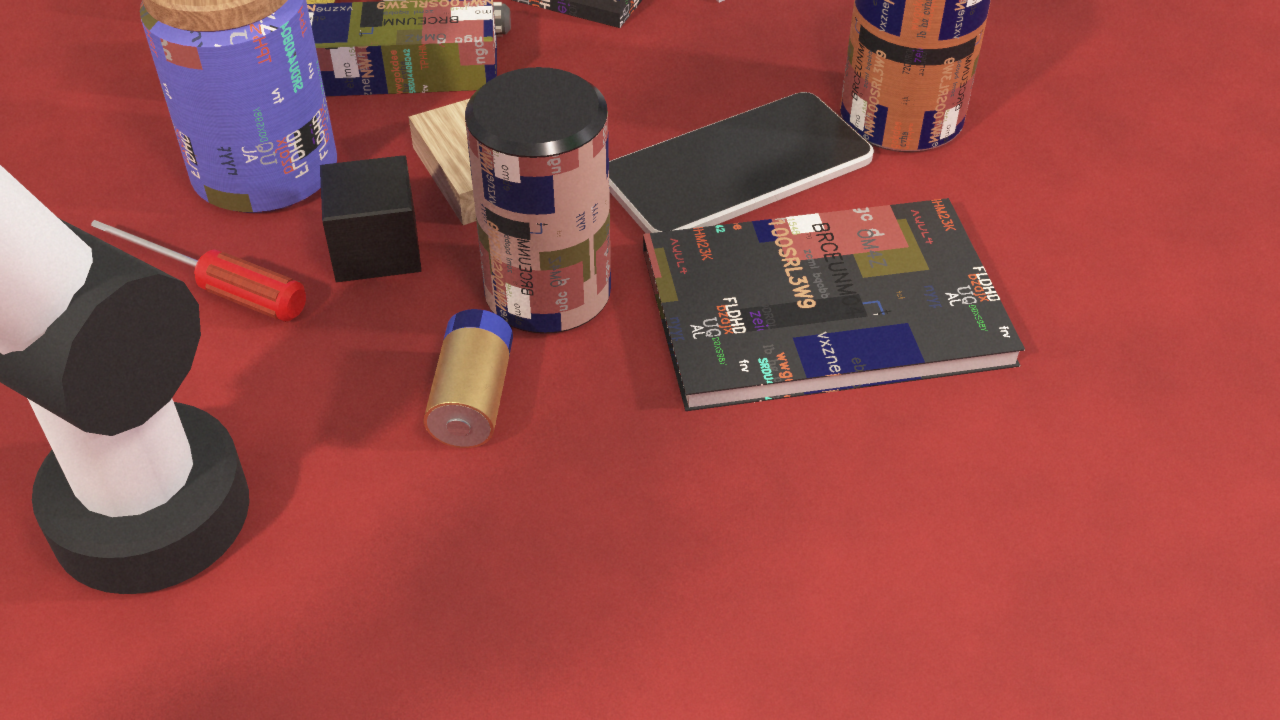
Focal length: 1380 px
I want to know how far the screwdriver at pixel (234, 279) is from the camera. Report lengths in cm. Just the number.
70.3
So how far away from us is the book at pixel (825, 303) in this picture? Report lengths in cm. Just the number.
70.3
Say which is nearer to the lens: the surface at (367, 295) or the surface at (133, 277).
surface at (133, 277)
What distance is the surface at (830, 510) from the camera at? Report lengths in cm. Just the number.
63.0
Please tell me the depth of the surface at (433, 129) as seen from the camera. Report lengths in cm. Just the number.
78.5
Estimate the true distance between the book at pixel (825, 303) and the phone at pixel (736, 164). Report lengths in cm. Just the number.
12.3
Looking at this photo, what's the depth of the surface at (568, 7)? Report lengths in cm. Just the number.
89.8
Say how far the block at pixel (369, 218) is from the screwdriver at pixel (234, 279). Report lengths in cm. Just the number.
7.5
